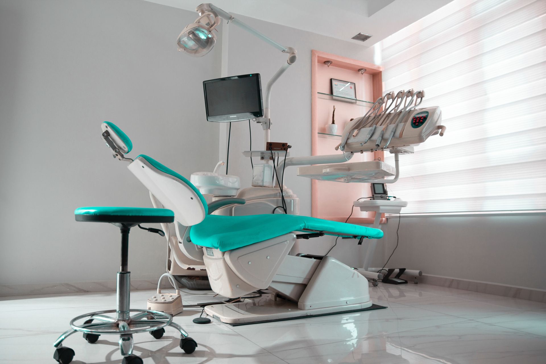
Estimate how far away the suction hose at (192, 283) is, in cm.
327.5
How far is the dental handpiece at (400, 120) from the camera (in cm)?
215.2
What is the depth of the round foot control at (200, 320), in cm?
212.3
